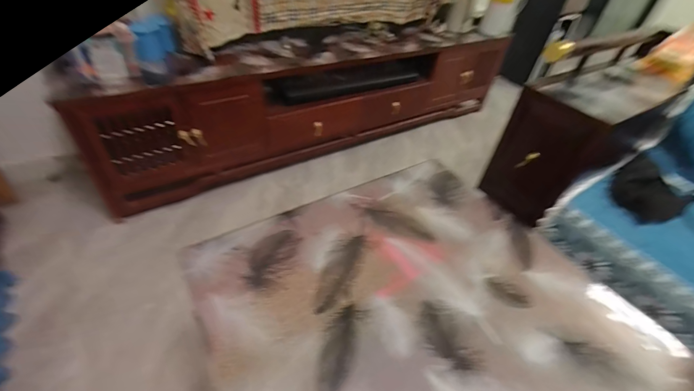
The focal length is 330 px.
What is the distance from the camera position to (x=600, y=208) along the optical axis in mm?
927

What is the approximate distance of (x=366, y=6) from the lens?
1.62 meters

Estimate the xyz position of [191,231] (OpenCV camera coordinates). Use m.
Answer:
(-0.585, 0.137, 1.231)

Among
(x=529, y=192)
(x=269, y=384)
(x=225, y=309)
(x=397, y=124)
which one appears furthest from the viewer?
(x=397, y=124)

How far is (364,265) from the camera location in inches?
25.17

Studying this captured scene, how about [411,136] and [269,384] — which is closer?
[269,384]

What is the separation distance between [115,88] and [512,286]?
3.750 feet

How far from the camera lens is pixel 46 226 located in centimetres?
114.6

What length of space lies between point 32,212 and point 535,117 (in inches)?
65.86

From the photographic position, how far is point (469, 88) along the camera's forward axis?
2043 millimetres

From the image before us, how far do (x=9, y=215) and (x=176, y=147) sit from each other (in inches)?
24.19

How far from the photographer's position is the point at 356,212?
2.441 ft

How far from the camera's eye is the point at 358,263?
642 millimetres

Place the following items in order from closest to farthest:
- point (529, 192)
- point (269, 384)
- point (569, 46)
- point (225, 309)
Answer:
point (269, 384)
point (225, 309)
point (569, 46)
point (529, 192)

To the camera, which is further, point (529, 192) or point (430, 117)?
point (430, 117)

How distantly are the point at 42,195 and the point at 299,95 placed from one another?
100.0cm

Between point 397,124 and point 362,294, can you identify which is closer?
point 362,294

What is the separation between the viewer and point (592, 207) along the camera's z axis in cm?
92.5

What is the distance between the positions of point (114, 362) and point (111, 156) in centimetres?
60.3

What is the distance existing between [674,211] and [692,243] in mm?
117

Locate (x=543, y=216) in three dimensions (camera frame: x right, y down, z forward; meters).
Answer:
(0.587, 0.062, 0.976)

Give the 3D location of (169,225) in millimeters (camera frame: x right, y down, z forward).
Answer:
(-661, 113, 1214)

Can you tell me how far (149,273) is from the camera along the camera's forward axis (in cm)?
106.7
